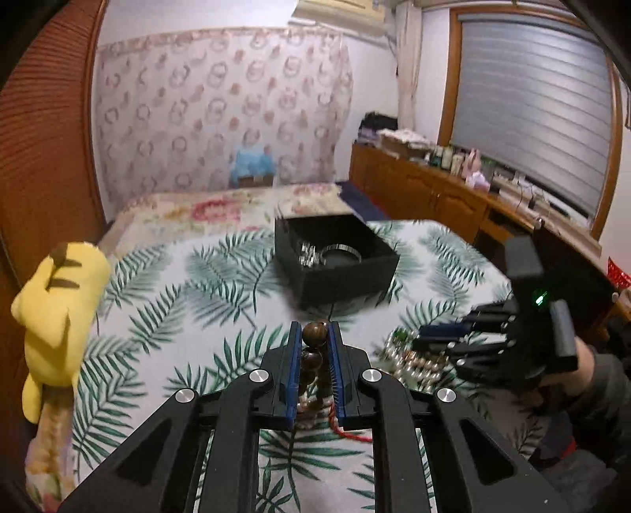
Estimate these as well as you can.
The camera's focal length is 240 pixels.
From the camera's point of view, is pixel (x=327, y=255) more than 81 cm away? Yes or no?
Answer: No.
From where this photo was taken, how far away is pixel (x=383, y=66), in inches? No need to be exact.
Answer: 68
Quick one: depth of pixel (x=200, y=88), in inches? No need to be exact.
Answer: 54
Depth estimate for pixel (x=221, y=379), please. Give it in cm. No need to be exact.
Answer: 20
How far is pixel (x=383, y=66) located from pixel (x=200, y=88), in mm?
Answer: 1748
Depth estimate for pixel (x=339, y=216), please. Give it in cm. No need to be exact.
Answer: 37
